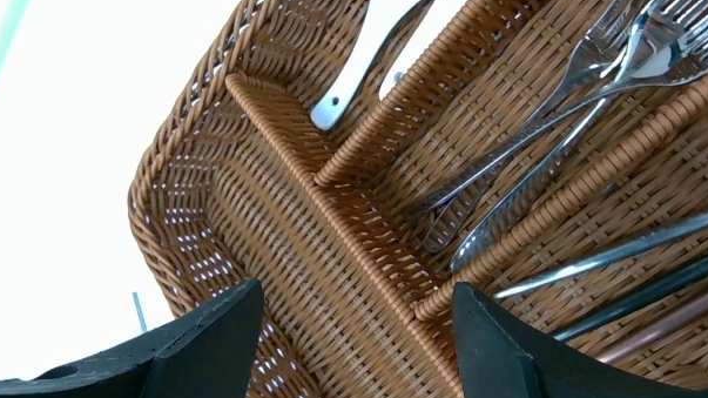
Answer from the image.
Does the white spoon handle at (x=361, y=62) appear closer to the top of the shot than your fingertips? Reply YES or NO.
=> YES.
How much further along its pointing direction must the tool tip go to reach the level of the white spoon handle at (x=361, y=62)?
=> The white spoon handle at (x=361, y=62): 0.168 m.
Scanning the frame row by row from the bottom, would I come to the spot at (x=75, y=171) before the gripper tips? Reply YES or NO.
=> NO.
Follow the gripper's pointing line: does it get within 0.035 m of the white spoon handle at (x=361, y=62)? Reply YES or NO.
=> YES.
